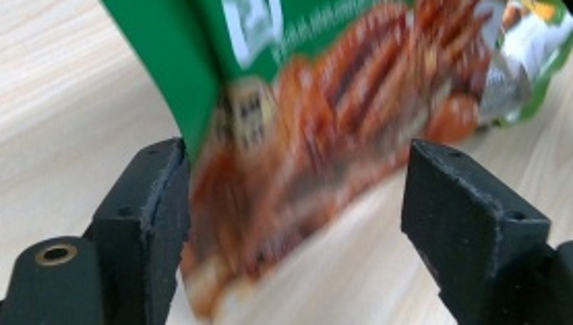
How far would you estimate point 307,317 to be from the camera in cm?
18.1

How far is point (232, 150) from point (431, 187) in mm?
59

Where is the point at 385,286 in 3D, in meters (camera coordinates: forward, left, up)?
(0.196, -0.042, -0.053)

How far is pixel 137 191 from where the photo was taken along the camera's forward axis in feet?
0.251

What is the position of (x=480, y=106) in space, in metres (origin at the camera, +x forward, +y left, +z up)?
(0.225, -0.095, 0.028)

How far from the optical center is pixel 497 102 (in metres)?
0.233

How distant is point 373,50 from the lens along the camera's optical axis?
153 millimetres

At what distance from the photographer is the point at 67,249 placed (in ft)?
0.216

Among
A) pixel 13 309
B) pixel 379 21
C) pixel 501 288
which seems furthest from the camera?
pixel 379 21

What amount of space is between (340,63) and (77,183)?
5.16 inches

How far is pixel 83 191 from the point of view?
197 millimetres

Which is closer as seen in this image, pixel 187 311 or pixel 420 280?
pixel 187 311

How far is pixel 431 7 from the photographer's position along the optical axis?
0.536 feet

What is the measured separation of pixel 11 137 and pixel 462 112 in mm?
214

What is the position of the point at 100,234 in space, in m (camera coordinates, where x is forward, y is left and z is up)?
(0.069, 0.029, -0.011)

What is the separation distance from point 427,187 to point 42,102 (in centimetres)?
20.7

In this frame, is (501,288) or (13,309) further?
(501,288)

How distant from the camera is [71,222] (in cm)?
18.6

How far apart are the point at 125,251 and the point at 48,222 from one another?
0.453 ft

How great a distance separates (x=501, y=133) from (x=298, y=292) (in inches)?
6.54

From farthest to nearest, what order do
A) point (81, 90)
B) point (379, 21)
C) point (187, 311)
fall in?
point (81, 90) → point (187, 311) → point (379, 21)

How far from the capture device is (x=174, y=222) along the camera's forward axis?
8.7 cm

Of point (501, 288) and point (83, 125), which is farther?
point (83, 125)
